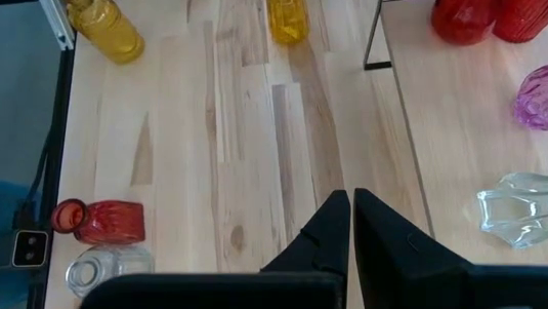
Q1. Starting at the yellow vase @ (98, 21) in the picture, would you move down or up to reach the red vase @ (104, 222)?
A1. down

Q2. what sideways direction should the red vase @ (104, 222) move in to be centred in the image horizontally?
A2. right

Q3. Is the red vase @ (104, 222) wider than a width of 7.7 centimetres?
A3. No.

